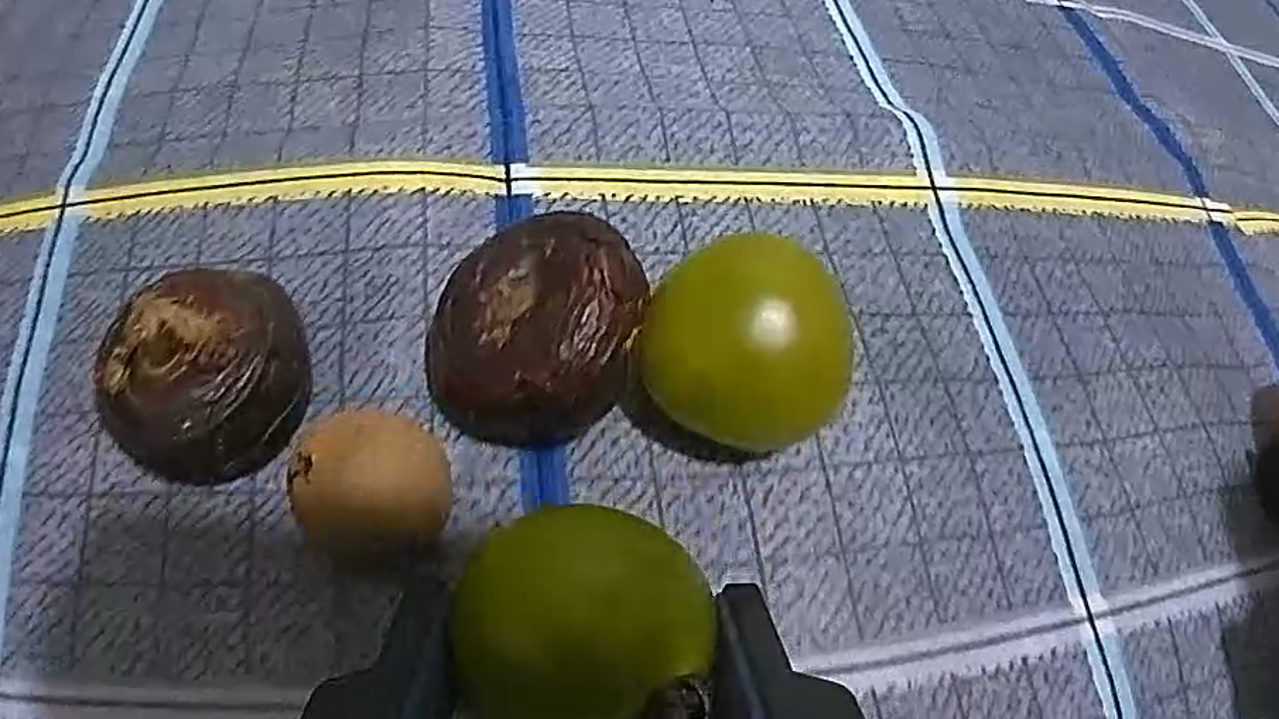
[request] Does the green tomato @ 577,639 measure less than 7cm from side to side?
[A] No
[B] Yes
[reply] [B] Yes
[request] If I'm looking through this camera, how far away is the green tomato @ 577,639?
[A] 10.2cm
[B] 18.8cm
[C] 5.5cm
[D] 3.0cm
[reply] [A] 10.2cm
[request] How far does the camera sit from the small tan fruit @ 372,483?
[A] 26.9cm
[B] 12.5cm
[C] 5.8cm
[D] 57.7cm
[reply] [B] 12.5cm
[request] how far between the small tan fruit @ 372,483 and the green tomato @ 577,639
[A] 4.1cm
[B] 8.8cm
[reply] [A] 4.1cm
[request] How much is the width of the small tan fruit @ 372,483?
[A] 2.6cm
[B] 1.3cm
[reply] [A] 2.6cm
